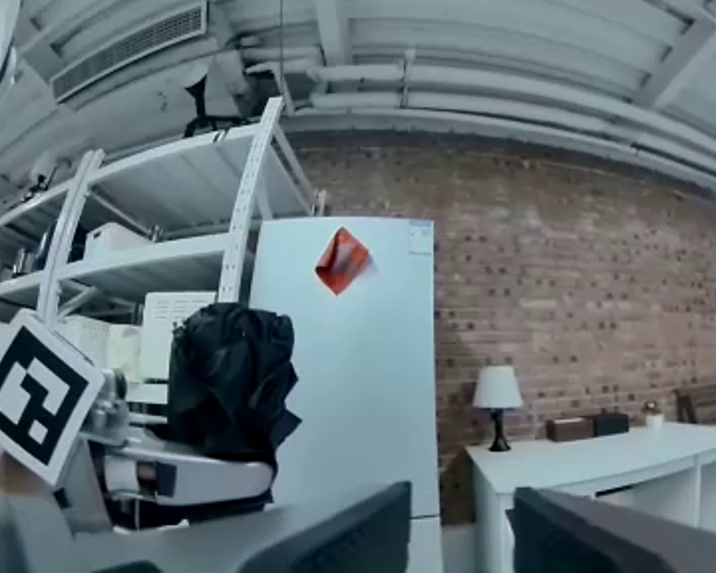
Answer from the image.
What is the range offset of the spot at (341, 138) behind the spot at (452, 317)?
By about 0.5 m.
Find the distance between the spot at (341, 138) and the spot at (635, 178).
It's about 2.0 m.
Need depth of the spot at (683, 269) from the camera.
Close to 1.2 m.
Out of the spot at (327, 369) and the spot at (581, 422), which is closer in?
Should be the spot at (327, 369).
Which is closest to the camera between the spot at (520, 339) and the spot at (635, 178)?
The nearer one is the spot at (520, 339).
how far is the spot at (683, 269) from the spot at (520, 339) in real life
Around 1.3 m, point to point.
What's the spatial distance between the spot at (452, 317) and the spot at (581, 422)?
Roughly 0.8 m.
